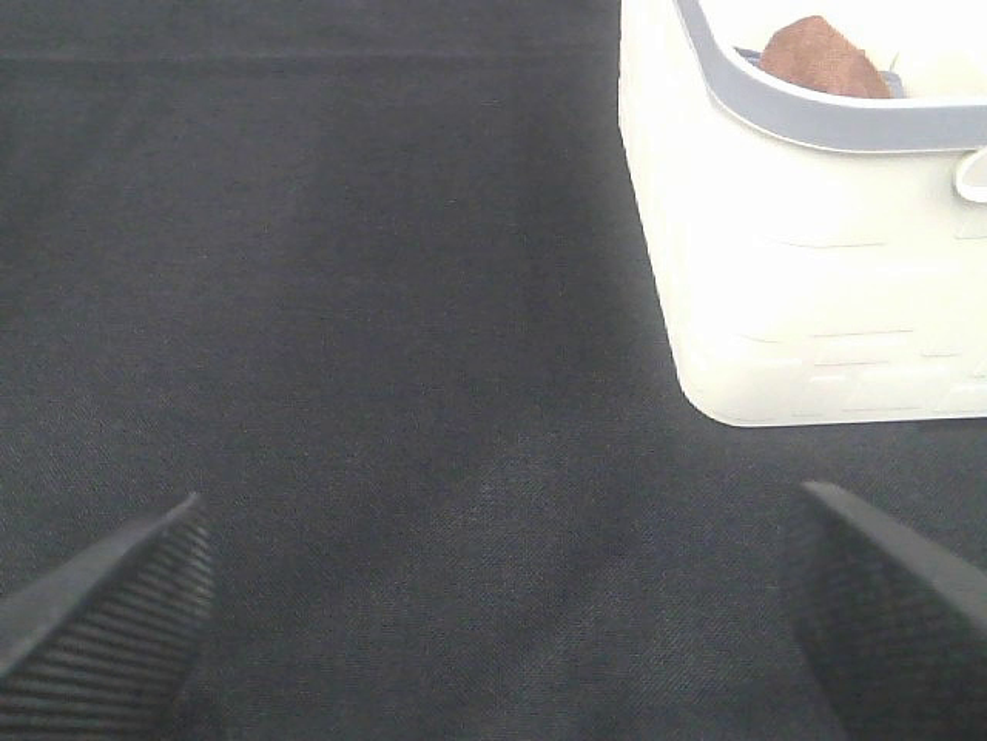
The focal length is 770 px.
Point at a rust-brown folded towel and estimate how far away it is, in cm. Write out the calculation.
Pixel: (827, 60)
Endpoints: (771, 38), (881, 75)
Span in pixels = √((881 − 771)² + (75 − 38)²) = 116 px
Actual span ≈ 6.9 cm
Depth = focal length × actual span ÷ span in pixels = 770 × 6.9 ÷ 116 = 45.8 cm
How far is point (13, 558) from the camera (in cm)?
38.7
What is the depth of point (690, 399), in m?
0.43
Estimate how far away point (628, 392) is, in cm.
43.9
